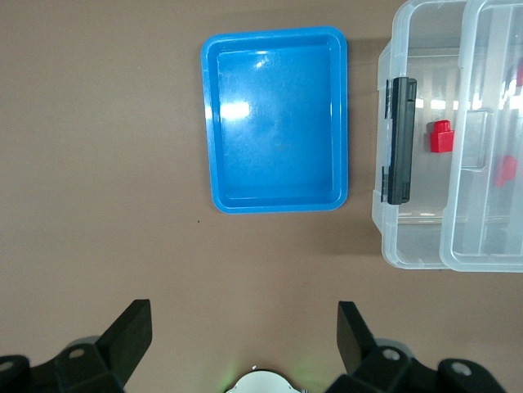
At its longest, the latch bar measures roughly 6.9 inches.
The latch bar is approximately 1.2 inches in width.
